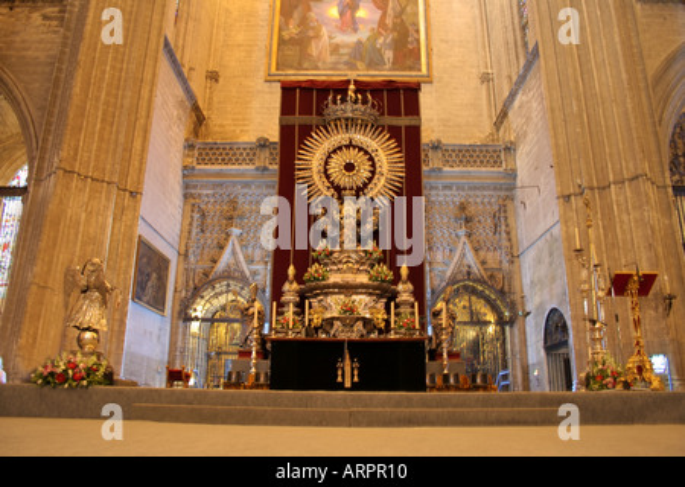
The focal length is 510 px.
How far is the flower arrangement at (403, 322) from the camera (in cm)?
887.5
